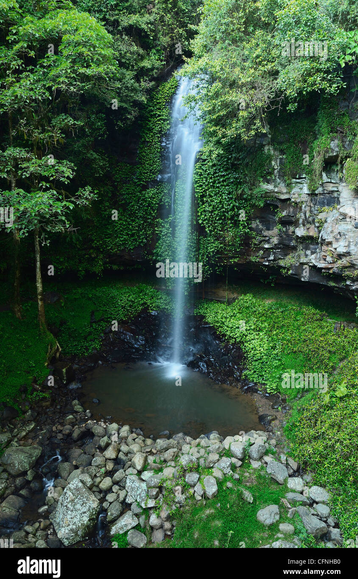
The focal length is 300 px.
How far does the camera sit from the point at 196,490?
19.0 ft

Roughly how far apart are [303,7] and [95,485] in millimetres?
12518

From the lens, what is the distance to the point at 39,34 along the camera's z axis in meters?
7.72

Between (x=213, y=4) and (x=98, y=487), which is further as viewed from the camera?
(x=213, y=4)

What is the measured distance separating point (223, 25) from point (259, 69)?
2139mm

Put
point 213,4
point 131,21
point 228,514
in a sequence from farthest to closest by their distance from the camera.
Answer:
1. point 131,21
2. point 213,4
3. point 228,514

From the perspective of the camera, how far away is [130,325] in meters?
12.6

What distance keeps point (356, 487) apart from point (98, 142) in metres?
13.8

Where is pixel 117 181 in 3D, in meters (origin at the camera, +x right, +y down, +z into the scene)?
(-2.64, -4.67, 12.87)

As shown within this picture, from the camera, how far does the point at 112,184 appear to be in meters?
12.9

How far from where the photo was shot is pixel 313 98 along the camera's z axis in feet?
29.8

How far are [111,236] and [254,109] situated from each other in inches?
281

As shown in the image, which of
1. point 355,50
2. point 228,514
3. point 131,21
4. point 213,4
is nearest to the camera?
point 228,514

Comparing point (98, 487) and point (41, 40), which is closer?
point (98, 487)

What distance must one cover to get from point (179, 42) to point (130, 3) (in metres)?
2.96

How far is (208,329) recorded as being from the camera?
11987mm

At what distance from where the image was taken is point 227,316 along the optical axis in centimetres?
1164

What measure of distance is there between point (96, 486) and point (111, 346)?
6.05 metres

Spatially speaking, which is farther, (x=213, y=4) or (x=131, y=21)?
(x=131, y=21)

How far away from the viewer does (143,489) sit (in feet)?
19.3

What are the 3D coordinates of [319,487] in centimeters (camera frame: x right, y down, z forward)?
(276, 389, 585)

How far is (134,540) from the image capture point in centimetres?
526

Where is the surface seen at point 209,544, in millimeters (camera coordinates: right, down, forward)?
(511, 4275, 4998)
